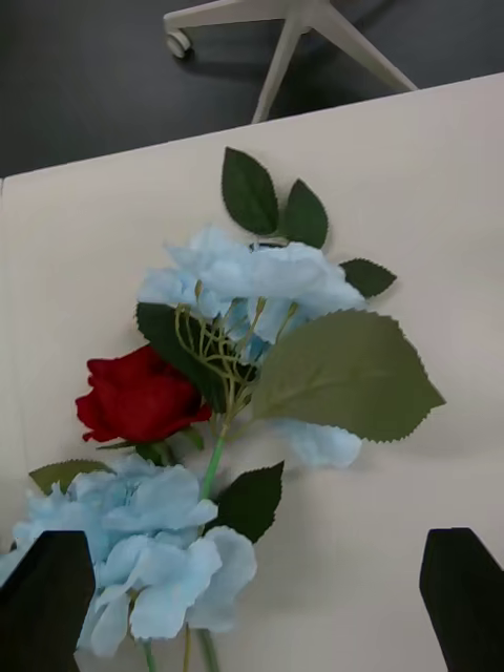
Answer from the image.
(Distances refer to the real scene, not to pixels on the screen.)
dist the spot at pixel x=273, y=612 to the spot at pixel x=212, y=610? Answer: 10.3cm
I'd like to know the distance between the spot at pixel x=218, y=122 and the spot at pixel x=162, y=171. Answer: 89.6cm
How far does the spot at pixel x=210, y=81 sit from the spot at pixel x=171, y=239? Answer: 100.6cm
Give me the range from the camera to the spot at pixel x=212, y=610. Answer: 21.1cm
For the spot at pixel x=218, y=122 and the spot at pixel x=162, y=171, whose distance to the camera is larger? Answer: the spot at pixel x=218, y=122
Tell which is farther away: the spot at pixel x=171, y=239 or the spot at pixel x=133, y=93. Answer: the spot at pixel x=133, y=93
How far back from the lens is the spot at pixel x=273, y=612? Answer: 29.1cm
